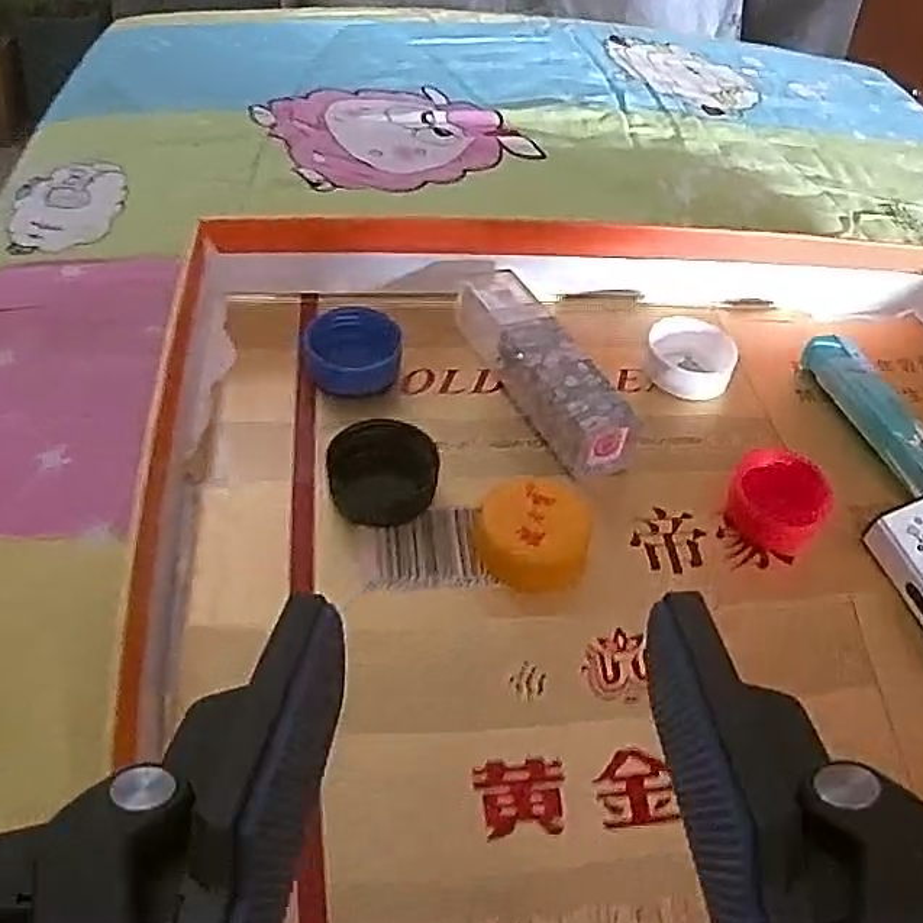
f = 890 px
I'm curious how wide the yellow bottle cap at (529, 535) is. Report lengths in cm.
2.9cm
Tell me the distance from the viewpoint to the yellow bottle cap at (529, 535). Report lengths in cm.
21.8cm
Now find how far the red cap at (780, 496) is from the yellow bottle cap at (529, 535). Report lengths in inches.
3.2in
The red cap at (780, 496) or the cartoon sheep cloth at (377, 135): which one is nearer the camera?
the red cap
